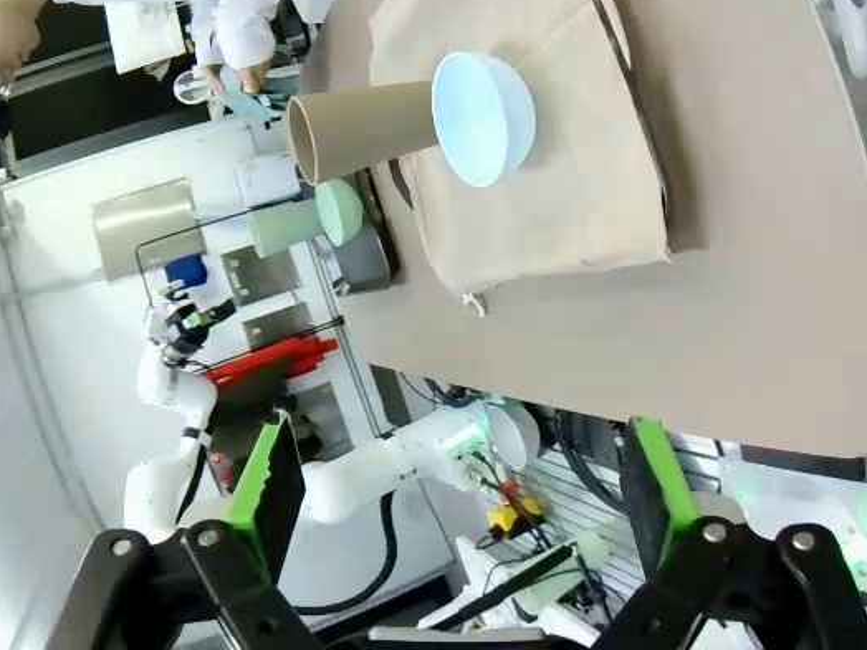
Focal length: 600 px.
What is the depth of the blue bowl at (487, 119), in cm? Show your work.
Physical size ≈ 10.7 cm
Edge pixels: (483, 55), (483, 186)
Size in the image = 186 - 55 = 131 px
Depth = focal length · physical size / size in the image = 600 · 10.7 / 131 = 49.0 cm
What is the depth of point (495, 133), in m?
0.452
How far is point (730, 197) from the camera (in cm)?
34.8
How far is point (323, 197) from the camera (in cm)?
97.6
